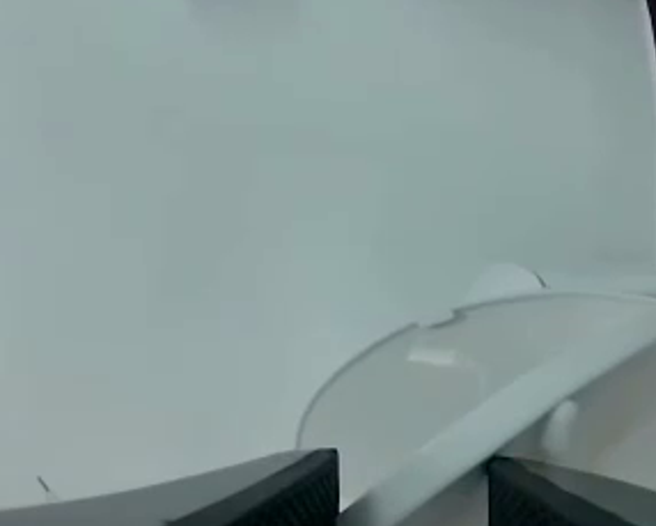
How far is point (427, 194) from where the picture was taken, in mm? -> Maybe 549 millimeters.
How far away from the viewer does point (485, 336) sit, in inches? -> Roughly 10.2 inches.
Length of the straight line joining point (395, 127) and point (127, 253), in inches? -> I get 19.3 inches.
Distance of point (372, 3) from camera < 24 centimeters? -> no
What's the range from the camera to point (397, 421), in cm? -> Maybe 27.8 centimeters.
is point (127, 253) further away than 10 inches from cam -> yes
